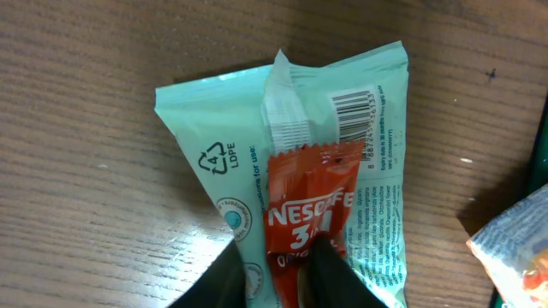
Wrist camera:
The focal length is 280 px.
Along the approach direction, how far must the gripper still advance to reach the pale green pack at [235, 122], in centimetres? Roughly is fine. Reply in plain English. Counting only the direction the gripper points, the pale green pack at [235, 122] is ahead of the jaw tips by 1 cm.
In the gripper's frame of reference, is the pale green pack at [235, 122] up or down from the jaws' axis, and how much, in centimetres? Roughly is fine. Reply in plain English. The gripper's vertical error to the pale green pack at [235, 122], expressed in its own frame, is 4 cm up.
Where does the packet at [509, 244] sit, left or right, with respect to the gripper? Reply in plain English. Aligning the TCP with the packet at [509, 244] requires a shift to the right.
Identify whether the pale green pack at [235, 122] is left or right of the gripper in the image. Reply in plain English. To grasp the pale green pack at [235, 122], the jaws have to slide left.
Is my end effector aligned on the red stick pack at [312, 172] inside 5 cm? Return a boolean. true
